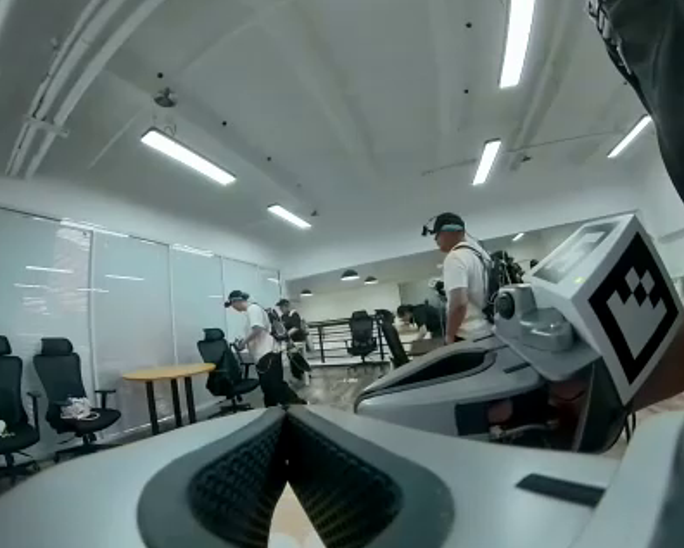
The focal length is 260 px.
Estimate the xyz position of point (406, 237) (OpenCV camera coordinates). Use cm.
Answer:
(131.9, -73.1, 540.1)

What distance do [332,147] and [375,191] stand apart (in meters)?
1.644

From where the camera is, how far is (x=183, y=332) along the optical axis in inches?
120.79

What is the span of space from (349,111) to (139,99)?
96.77 inches

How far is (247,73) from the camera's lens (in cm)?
220.8

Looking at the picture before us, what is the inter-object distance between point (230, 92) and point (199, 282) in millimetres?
2636

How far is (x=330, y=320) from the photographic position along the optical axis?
570.9cm

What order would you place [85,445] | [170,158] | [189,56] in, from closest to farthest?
[85,445] → [189,56] → [170,158]

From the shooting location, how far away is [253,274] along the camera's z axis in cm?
489.8

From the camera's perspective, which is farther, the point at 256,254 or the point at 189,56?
the point at 256,254

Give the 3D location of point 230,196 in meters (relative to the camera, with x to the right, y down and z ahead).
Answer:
(-1.873, -1.374, 4.142)

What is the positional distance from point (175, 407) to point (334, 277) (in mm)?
4002

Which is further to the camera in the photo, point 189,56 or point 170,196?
point 170,196

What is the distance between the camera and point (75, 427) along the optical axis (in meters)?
1.173

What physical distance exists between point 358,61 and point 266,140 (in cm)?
157.2

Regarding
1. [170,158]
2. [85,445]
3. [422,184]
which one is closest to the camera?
[85,445]

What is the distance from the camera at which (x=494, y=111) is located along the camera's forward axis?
10.822 ft

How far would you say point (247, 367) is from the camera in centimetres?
318.8

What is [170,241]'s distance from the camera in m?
3.103

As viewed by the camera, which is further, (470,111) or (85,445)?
(470,111)

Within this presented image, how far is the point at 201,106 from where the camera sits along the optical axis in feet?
7.905

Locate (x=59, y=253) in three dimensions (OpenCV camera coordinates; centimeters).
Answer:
(-271.1, -23.9, 163.5)

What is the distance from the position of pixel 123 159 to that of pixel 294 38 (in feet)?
8.144
